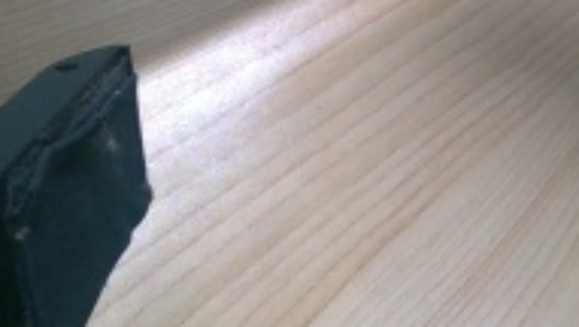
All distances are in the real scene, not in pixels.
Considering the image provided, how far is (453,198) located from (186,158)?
94 mm

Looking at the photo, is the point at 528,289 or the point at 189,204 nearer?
the point at 189,204

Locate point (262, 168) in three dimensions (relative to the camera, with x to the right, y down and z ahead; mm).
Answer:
(-8, 1, 206)

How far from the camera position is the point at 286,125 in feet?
0.706

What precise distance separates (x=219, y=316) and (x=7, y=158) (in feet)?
0.393

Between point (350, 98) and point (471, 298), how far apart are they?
7.8 cm

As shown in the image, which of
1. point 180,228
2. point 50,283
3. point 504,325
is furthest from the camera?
point 504,325

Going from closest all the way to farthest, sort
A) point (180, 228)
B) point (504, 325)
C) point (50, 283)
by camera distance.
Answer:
1. point (50, 283)
2. point (180, 228)
3. point (504, 325)

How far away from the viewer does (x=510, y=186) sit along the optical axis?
241mm

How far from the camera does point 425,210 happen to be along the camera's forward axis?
22.3 cm

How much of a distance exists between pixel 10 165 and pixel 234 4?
162 millimetres

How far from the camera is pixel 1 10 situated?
0.194 m

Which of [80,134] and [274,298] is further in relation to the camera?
[274,298]

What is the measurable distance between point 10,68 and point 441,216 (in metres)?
0.142

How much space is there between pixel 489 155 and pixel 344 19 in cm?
7.5

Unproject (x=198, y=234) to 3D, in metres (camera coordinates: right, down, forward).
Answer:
(-0.025, 0.020, 0.192)

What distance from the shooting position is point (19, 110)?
8.5cm

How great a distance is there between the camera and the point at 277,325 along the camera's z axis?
19.0cm

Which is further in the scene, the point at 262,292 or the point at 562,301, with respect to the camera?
the point at 562,301

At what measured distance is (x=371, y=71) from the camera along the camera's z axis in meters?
0.237

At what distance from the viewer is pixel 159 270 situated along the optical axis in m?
0.184

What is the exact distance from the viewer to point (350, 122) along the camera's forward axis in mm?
225

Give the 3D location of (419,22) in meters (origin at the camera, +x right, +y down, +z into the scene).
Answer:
(0.052, -0.056, 0.255)
